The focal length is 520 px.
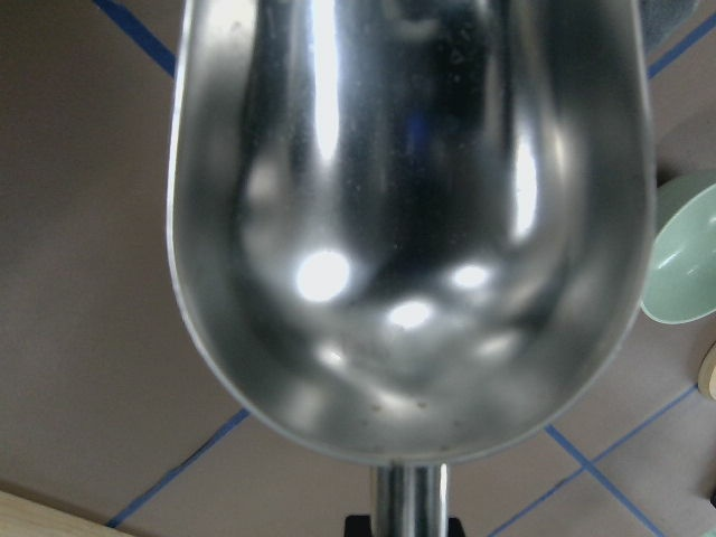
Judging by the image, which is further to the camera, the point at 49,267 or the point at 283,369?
the point at 49,267

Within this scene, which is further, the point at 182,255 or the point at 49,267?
the point at 49,267

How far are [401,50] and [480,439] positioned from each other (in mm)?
107

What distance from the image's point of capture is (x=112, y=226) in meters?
0.320

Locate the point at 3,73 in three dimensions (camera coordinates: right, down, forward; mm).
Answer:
(-182, -99, 263)

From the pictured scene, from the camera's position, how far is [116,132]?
0.960ft

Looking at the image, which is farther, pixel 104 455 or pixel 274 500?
pixel 274 500

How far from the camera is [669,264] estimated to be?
0.442 metres

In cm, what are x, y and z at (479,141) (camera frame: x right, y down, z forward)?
(3.4, -3.6, 14.8)

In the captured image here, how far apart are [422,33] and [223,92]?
59 millimetres

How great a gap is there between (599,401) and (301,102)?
0.538 m

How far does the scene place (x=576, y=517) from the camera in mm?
693

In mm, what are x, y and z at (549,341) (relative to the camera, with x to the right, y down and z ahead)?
(50, 20, 137)

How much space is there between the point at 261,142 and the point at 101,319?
0.854 ft

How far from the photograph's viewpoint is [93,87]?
0.278m

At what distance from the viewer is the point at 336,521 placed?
54.6cm

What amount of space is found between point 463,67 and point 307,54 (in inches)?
1.77

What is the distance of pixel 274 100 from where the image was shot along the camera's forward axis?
0.482 ft

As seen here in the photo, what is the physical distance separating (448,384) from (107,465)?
15.38 inches

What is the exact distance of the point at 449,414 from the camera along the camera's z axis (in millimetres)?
128

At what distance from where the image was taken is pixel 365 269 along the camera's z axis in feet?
0.473

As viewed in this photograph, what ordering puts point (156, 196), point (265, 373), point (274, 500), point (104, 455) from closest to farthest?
point (265, 373) < point (156, 196) < point (104, 455) < point (274, 500)

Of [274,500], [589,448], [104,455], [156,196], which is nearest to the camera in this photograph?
[156,196]
